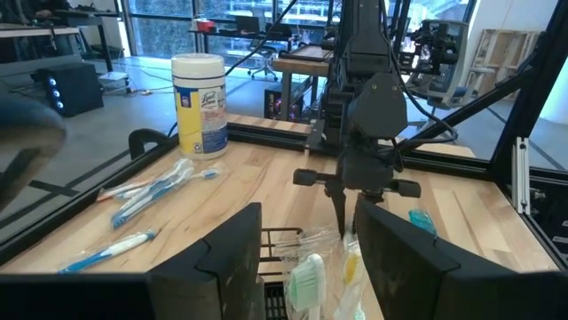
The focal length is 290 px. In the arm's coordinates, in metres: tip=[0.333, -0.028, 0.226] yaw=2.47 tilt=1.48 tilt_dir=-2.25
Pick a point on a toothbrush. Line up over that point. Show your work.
Toothbrush: pixel (135, 240)
Where the gripper would land: below the picture
Error right in the picture ≈ -0.208 m
Error up in the picture ≈ 0.227 m
Picture right, in the arm's axes = (cos(yaw), sin(yaw)) = (cos(2.47), sin(2.47)) = (-0.783, 0.622)
Picture up, in the arm's axes = (-sin(yaw), cos(yaw)) = (-0.622, -0.783)
Move = error right * picture right + error up * picture up = -0.208 * (-0.783, 0.622) + 0.227 * (-0.622, -0.783) = (0.022, -0.307) m
Goal = tip + move = (0.333, -0.028) + (0.022, -0.307) = (0.355, -0.335) m
Length of the move = sqrt(0.022^2 + (-0.307)^2) = 0.308 m
Already lined up (within 0.02 m)? 0.308 >= 0.02, so no
